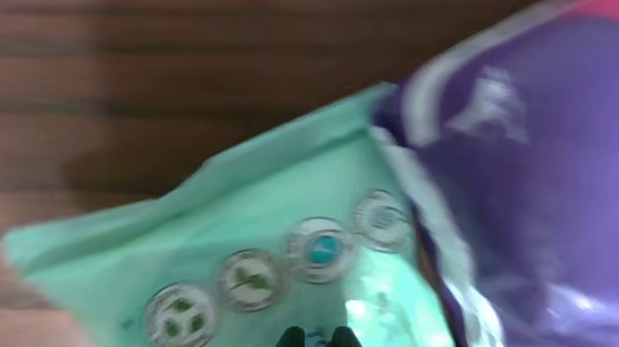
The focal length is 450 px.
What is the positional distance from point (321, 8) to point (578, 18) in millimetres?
55

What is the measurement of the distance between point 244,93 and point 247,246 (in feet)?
0.116

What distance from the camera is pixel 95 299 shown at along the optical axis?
9.7 centimetres

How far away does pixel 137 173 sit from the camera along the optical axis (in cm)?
10.3

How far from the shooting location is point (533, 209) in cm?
9.6

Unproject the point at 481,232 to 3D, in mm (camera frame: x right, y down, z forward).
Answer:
(38, 13, 97)

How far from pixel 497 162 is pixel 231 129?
60 mm

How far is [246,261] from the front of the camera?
3.82 inches

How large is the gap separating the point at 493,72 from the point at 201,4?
0.212 feet

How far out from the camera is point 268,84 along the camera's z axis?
106 mm

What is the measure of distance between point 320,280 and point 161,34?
0.064 metres

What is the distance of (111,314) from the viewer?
0.097 metres

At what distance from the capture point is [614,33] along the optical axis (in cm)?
9.5

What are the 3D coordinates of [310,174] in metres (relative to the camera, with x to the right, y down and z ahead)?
(0.000, 0.000, 0.098)

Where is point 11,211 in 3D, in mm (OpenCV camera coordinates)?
(-67, 9, 100)

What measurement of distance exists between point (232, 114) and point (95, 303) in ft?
0.171

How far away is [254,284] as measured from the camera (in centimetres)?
9.8

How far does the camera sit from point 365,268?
3.86 inches
